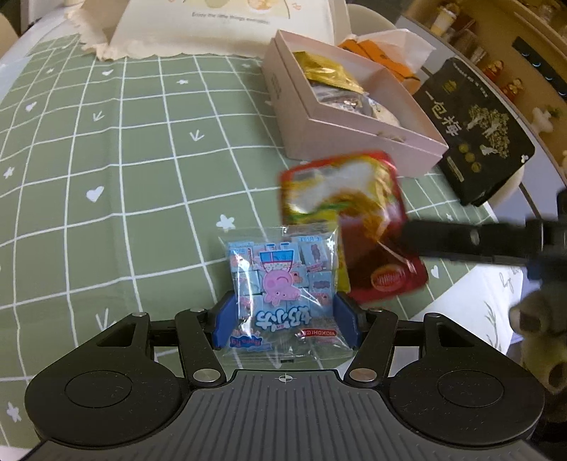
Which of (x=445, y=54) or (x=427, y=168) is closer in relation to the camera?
(x=427, y=168)

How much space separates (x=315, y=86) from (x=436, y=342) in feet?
0.956

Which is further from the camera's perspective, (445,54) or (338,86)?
(445,54)

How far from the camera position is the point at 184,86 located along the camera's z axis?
251mm

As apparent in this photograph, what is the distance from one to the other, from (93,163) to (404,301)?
0.954 ft

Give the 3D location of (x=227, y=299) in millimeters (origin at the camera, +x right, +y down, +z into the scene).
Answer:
(-28, 32, 129)

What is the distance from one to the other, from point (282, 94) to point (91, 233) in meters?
0.224

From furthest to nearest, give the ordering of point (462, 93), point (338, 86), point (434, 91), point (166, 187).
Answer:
point (434, 91) → point (462, 93) → point (338, 86) → point (166, 187)

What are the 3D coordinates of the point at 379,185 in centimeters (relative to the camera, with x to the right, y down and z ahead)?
(5.7, -3.0, 15.0)

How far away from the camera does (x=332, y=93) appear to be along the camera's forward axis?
0.880ft

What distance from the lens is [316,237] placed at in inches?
6.00

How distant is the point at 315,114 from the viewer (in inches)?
8.03

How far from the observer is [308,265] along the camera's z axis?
149 millimetres

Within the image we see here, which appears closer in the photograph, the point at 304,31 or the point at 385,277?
the point at 385,277

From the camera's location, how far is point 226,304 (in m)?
0.122

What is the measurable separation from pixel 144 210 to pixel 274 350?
0.423 feet

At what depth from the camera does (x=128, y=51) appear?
0.252 metres

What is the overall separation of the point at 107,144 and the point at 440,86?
499 millimetres

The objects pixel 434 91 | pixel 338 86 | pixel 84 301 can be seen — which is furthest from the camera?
pixel 434 91

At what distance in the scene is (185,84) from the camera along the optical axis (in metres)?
0.254

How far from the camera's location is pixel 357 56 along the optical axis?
329mm

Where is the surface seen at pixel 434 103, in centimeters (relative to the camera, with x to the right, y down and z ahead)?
(26.3, -22.9, 36.6)

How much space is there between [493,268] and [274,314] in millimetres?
359
